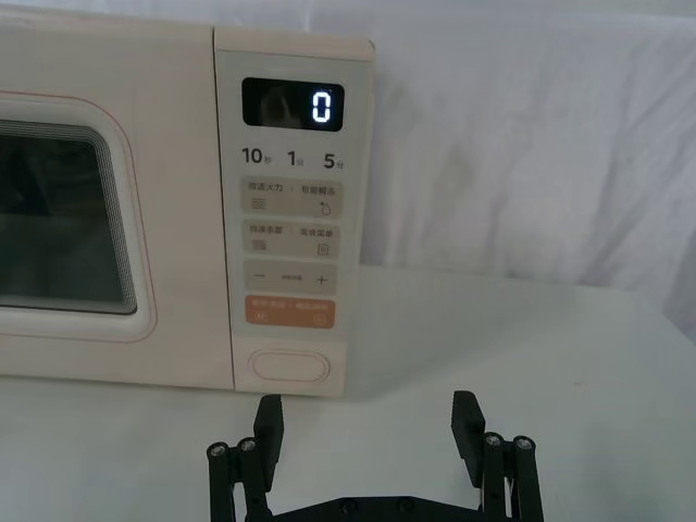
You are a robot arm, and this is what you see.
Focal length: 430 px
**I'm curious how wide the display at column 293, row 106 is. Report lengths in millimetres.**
26 mm

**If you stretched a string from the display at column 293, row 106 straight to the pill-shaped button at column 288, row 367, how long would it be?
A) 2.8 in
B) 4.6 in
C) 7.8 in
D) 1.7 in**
C

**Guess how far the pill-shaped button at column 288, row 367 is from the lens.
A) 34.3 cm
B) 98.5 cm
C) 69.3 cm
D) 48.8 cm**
A

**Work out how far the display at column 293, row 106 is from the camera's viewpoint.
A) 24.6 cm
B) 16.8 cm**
A

